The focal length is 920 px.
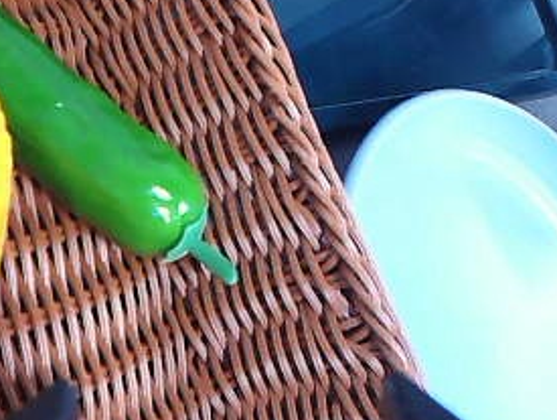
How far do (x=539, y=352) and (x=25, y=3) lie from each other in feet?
0.85

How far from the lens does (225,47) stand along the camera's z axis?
0.28m

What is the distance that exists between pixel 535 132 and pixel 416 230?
0.266 ft

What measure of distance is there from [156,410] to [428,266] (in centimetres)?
14.8

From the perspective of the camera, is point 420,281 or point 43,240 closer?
point 43,240

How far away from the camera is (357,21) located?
40.2 centimetres

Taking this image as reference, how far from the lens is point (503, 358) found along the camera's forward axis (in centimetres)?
39.2

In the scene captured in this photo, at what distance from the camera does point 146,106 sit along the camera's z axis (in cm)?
29.2

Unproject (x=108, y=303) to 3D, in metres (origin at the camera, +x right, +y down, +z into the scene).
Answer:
(-0.052, 0.028, 0.278)

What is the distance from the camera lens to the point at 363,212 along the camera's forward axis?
0.37 metres

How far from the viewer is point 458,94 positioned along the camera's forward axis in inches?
15.25

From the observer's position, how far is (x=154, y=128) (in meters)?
0.29

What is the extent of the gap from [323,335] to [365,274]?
0.076 ft

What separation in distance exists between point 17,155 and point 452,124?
20.2 centimetres

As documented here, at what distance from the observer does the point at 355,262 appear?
26.8 centimetres

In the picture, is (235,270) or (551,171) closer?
(235,270)

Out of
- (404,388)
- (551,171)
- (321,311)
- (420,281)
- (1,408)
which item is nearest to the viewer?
(404,388)

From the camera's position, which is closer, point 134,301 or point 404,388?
point 404,388

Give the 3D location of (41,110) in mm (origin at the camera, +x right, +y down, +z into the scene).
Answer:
(-66, -28, 254)

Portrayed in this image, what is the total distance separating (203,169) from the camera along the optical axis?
0.28m

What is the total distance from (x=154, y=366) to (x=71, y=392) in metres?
0.17

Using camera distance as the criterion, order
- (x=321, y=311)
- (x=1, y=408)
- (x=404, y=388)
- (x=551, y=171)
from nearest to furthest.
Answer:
(x=404, y=388)
(x=1, y=408)
(x=321, y=311)
(x=551, y=171)

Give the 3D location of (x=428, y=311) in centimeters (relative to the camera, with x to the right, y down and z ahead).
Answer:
(6.0, 4.1, 37.4)
